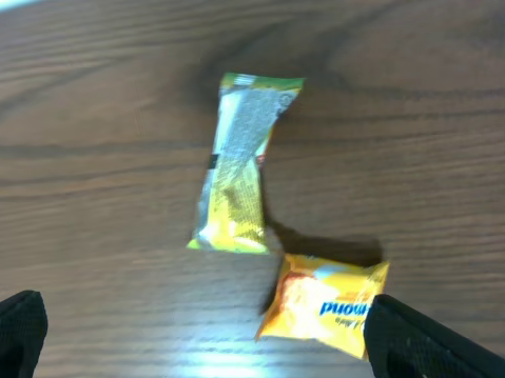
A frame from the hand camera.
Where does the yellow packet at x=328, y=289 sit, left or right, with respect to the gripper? right
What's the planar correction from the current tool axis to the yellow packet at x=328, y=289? right by 7.4 cm; down by 6.8 cm
